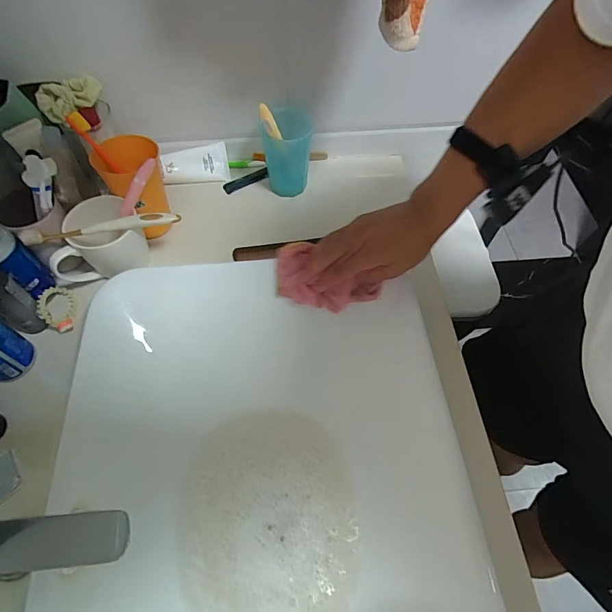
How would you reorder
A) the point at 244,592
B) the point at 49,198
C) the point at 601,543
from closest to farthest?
the point at 244,592
the point at 49,198
the point at 601,543

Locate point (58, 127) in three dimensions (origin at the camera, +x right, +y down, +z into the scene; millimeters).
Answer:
(-319, -230, 505)

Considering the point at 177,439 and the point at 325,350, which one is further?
the point at 325,350

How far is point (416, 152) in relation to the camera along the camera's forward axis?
70.0cm

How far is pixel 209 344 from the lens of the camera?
492 millimetres

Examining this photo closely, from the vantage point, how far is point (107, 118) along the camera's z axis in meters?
0.537

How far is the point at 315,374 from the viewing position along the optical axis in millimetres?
514

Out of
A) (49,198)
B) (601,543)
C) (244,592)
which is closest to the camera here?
(244,592)

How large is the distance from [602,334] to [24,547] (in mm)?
490

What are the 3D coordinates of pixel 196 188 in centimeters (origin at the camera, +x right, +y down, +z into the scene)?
(-17.9, -19.2, 64.2)

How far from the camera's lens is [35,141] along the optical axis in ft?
1.624

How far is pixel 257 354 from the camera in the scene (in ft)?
1.662

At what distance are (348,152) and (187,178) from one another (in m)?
0.279

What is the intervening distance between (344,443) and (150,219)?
1.217ft

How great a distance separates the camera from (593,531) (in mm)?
582

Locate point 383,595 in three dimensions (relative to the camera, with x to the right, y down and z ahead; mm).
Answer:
(79, 298, 403)

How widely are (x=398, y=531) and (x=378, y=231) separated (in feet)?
1.093

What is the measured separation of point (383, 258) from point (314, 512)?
305 millimetres

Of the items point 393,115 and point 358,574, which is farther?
point 393,115

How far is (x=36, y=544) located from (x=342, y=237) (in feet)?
1.279

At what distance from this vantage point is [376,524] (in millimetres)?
443

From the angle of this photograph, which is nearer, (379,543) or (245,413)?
(379,543)

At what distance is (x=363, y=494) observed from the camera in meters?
0.462
